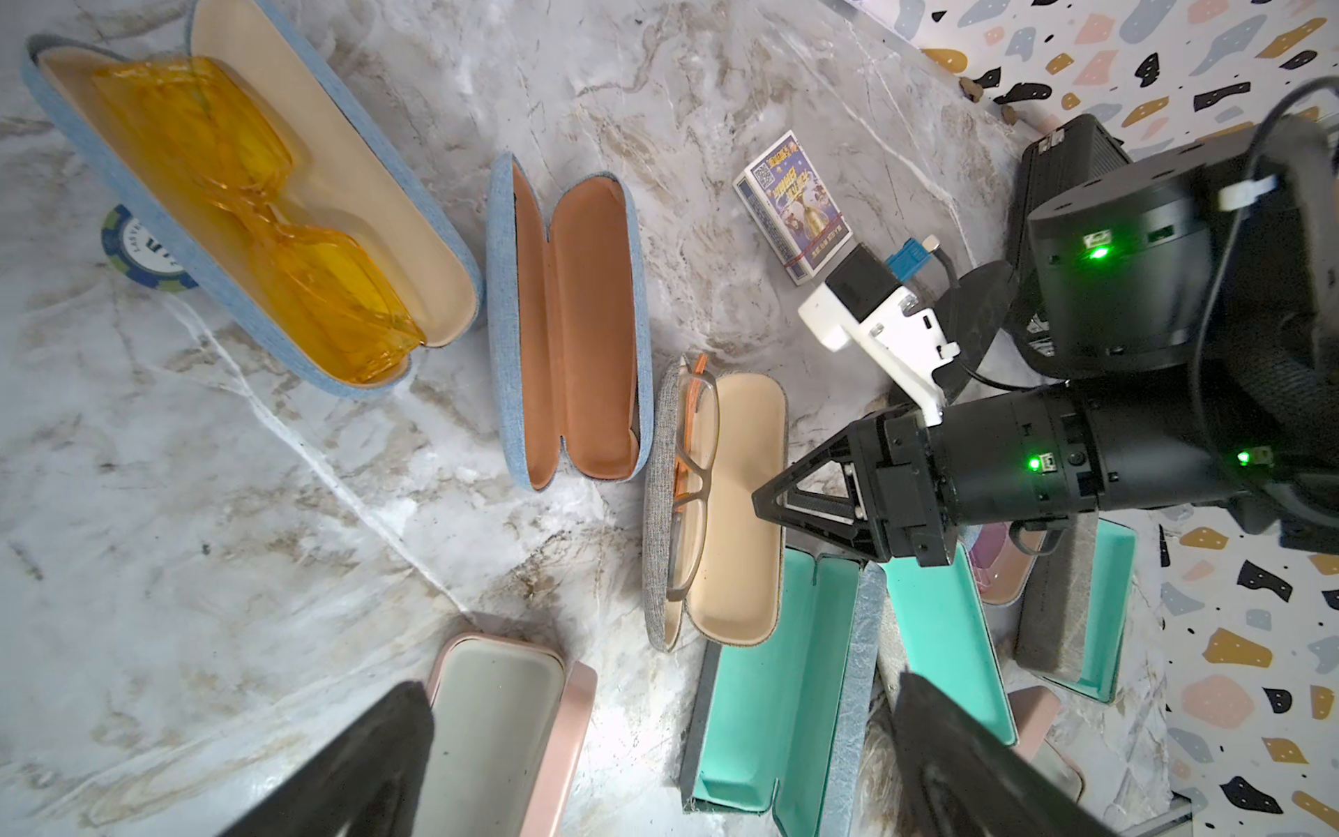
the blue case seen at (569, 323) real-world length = 15 cm
